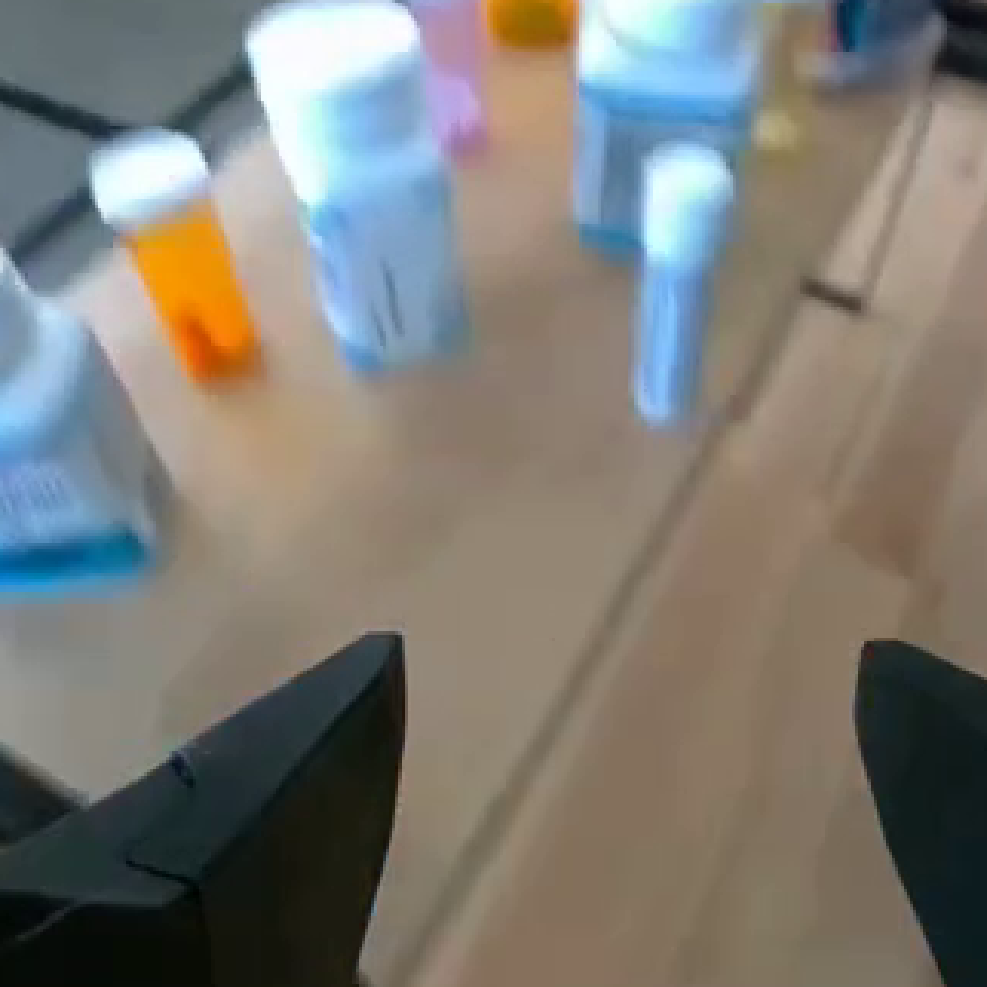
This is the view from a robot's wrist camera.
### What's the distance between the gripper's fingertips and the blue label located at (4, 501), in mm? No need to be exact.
around 155 mm

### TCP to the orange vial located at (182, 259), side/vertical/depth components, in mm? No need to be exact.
left: 104 mm, then up: 31 mm, then forward: 155 mm

